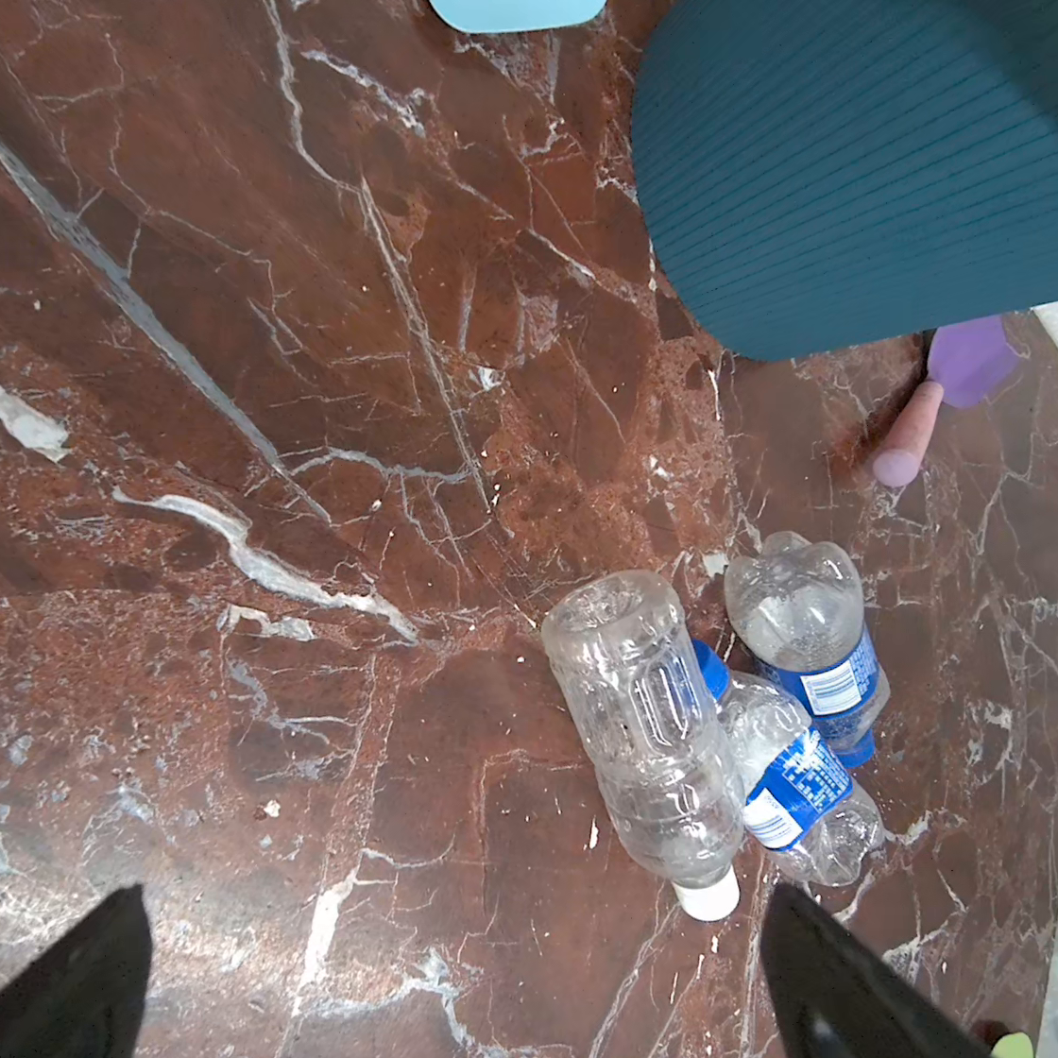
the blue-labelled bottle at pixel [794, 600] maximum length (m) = 0.11
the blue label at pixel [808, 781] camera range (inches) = 13
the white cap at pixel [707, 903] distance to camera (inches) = 12
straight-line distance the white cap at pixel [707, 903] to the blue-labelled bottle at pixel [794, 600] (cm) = 14
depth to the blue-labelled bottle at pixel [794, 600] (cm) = 31
